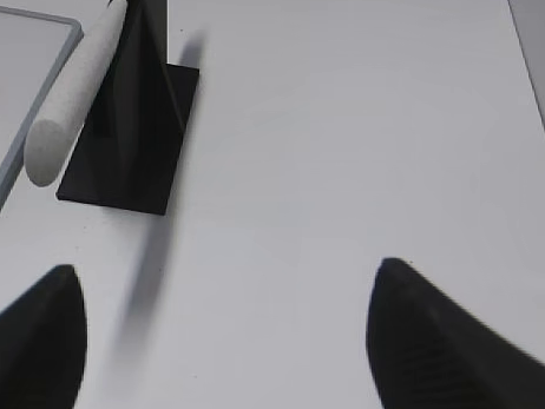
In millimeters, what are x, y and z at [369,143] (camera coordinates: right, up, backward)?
(80, 50, -480)

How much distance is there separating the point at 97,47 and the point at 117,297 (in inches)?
6.31

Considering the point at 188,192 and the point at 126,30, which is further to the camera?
the point at 188,192

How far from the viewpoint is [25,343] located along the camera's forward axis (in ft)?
0.283

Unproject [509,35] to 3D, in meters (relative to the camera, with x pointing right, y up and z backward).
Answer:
(0.235, 0.169, -0.593)

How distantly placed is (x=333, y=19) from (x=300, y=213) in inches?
9.45

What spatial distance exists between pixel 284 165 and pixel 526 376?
37.7 cm

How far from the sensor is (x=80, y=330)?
11.4 centimetres

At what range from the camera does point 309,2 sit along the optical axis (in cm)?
58.1

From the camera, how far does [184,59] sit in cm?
50.8

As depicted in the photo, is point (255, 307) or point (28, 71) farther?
point (28, 71)

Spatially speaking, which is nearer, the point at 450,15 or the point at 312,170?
the point at 312,170

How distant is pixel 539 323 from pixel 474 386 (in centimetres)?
36.3

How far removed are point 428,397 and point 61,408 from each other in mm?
63

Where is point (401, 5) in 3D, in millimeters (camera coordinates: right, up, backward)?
(132, 205, -600)

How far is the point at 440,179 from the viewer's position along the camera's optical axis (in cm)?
46.8

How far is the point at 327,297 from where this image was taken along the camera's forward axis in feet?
1.283

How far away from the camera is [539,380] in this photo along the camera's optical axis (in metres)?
0.080

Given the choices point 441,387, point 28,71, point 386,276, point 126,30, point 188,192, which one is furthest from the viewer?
point 28,71

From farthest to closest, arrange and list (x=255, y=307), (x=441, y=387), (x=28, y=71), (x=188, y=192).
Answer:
(x=28, y=71) > (x=188, y=192) > (x=255, y=307) > (x=441, y=387)

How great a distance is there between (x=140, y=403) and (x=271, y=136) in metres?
0.231

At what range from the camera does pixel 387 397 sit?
115 mm

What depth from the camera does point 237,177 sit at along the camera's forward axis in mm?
439
